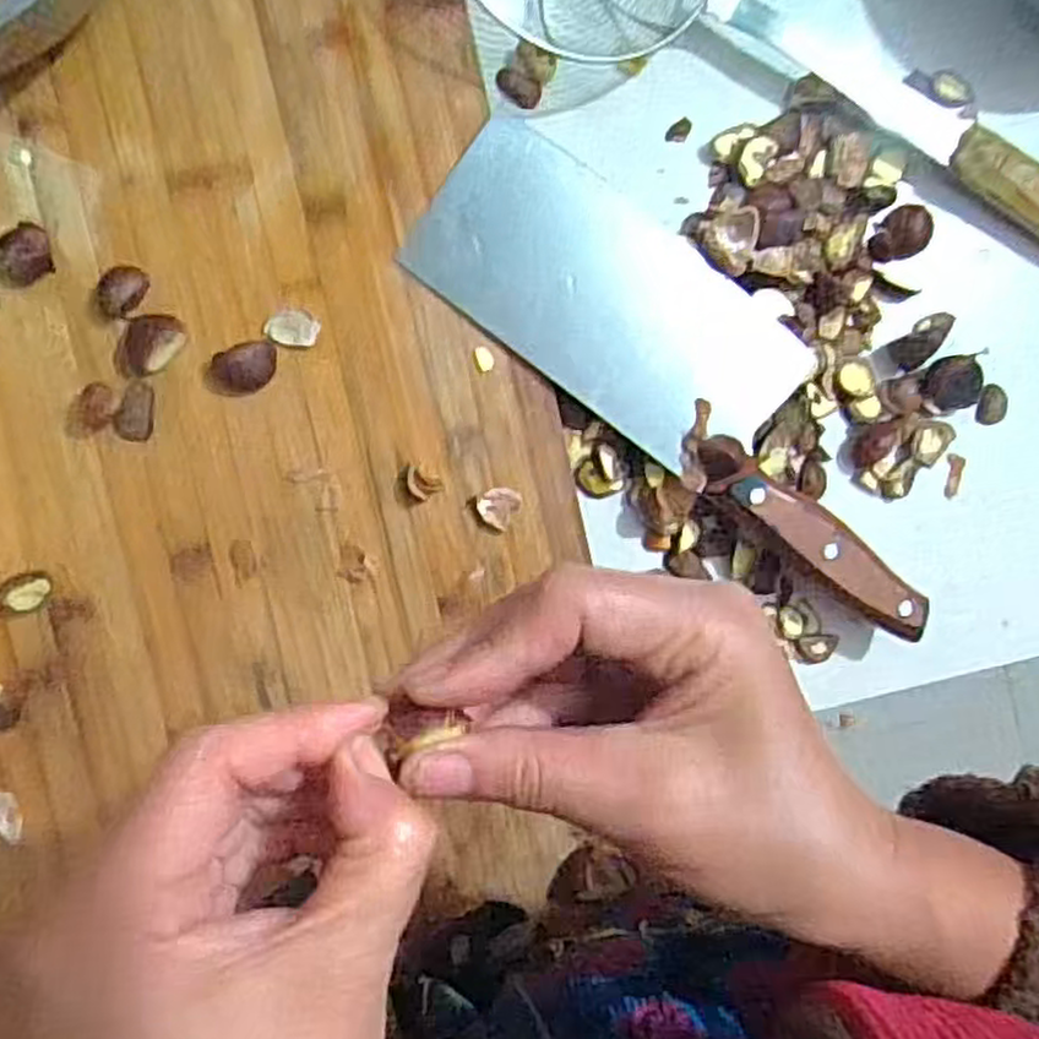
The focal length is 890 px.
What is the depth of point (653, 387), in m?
0.406
